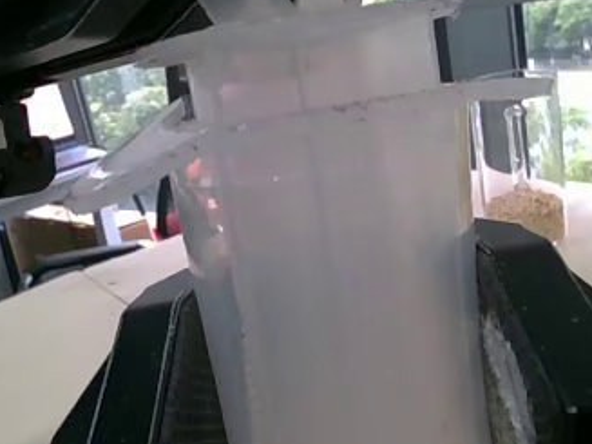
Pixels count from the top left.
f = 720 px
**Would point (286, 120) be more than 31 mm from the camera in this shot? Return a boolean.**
true

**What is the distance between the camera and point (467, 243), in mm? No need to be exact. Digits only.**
80

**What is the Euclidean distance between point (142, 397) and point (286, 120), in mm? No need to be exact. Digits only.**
31

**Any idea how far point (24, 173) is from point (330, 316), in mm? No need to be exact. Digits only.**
74

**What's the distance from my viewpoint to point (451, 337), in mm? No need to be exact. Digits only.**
79

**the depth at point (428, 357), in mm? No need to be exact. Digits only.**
79

